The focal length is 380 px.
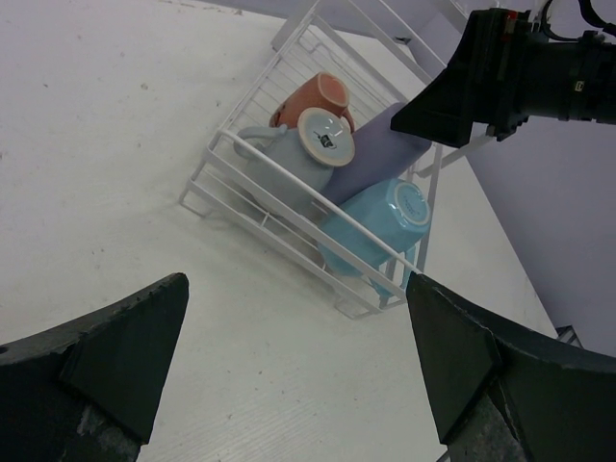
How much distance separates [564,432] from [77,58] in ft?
1.663

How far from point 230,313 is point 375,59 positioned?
0.607 metres

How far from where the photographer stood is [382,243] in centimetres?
34.4

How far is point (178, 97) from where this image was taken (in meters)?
0.456

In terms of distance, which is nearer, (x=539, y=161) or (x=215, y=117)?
(x=215, y=117)

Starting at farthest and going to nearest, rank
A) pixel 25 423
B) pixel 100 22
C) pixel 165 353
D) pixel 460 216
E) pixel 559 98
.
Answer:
pixel 460 216 → pixel 100 22 → pixel 559 98 → pixel 165 353 → pixel 25 423

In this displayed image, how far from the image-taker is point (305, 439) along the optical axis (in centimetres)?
38.1

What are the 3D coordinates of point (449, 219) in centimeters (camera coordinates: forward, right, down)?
(67.8, 24.4, -2.6)

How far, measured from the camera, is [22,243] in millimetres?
313

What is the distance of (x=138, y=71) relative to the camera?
439 mm

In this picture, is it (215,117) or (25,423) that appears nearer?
(25,423)

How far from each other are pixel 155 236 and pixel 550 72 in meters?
0.374

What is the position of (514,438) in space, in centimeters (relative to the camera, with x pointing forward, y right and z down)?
(7.8, 4.2, 4.3)

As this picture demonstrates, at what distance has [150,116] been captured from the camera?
0.426m

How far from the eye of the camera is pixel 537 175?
2.485 feet

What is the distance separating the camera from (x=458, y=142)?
0.311 meters

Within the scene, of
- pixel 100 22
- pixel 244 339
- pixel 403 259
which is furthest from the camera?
pixel 100 22

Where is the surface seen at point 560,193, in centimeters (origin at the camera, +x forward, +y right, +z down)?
(73.2, 48.6, -7.9)

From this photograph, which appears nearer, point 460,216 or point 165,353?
point 165,353

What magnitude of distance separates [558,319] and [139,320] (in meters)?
0.885

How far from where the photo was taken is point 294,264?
45.5 cm

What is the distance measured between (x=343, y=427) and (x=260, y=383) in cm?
11.0

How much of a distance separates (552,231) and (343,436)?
2.020 feet
